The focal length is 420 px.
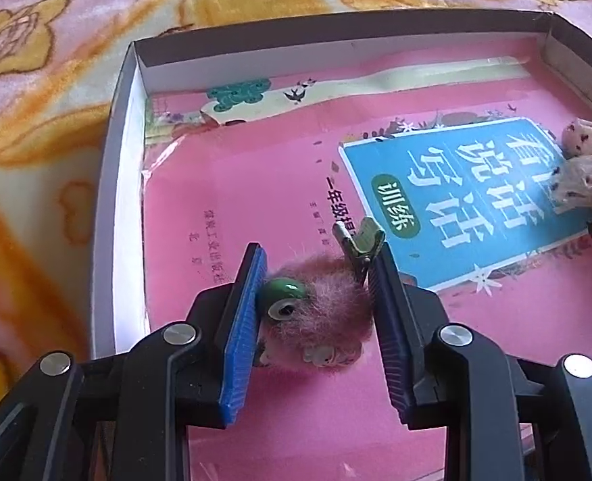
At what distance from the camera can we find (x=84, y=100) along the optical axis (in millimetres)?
229

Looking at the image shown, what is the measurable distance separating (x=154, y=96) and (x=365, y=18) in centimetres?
13.5

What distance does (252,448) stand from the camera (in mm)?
121

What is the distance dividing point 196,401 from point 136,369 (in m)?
0.012

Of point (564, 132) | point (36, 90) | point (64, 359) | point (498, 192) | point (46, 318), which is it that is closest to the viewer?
point (64, 359)

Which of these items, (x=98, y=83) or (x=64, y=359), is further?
(x=98, y=83)

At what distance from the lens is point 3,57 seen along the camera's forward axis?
0.877 feet

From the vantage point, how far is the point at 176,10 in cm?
30.0

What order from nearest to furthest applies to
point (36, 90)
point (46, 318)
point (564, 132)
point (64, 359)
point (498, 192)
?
point (64, 359) → point (46, 318) → point (498, 192) → point (564, 132) → point (36, 90)

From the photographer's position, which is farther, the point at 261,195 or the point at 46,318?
the point at 261,195

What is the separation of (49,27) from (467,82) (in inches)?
13.86

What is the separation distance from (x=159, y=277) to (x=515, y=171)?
17.0 cm

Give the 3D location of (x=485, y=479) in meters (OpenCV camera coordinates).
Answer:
(0.025, 0.035, 0.047)

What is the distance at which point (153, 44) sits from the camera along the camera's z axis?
0.661ft

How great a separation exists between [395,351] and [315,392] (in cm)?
6.0

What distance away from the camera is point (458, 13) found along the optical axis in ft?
0.752

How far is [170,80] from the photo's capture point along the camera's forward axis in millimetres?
218

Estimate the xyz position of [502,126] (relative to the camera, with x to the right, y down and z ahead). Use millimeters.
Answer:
(116, -60, 206)

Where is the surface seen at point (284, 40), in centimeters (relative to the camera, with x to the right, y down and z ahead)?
(-0.8, -11.4, 22.0)

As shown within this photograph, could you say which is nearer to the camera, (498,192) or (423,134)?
(498,192)

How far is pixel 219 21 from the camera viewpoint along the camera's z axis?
0.942ft

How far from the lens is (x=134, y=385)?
6.7 cm

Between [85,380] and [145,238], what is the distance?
0.101 meters
